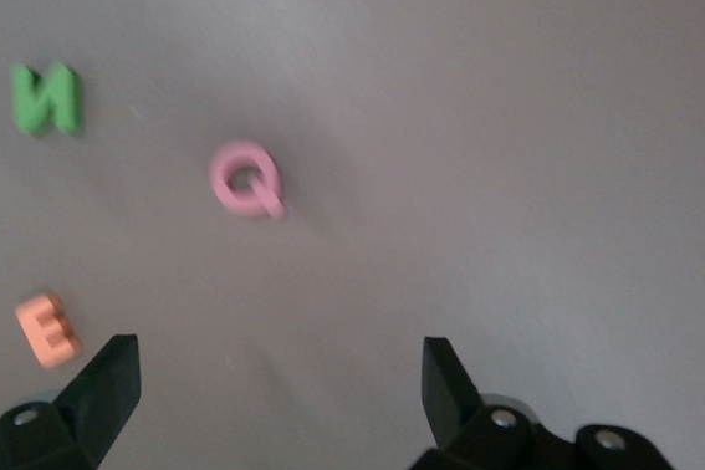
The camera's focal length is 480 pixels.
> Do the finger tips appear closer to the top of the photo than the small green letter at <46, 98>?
no
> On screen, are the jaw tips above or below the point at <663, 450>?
above
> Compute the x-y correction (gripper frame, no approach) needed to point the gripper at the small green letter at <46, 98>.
left: 121 millimetres, up: 97 millimetres
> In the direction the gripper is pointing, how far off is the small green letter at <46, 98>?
approximately 82 millimetres
